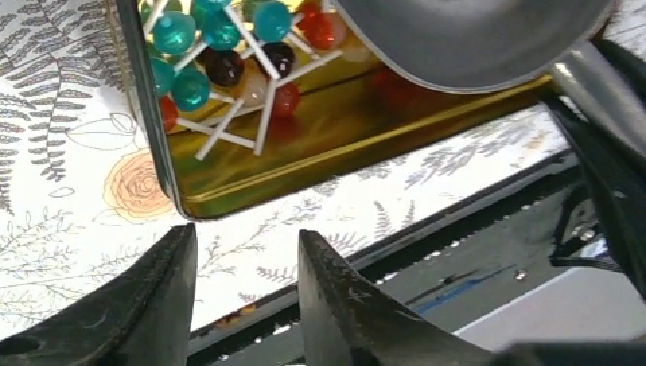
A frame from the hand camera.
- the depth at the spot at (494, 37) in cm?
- Around 19.3 cm.
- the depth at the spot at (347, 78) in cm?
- Around 23.9 cm.
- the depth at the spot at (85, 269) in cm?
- Around 24.7 cm.
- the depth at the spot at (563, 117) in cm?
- Around 20.4 cm.
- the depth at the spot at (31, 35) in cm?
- Around 17.2 cm.
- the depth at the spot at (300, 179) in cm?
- Around 20.0 cm.
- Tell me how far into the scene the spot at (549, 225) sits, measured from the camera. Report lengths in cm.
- Around 44.2 cm.
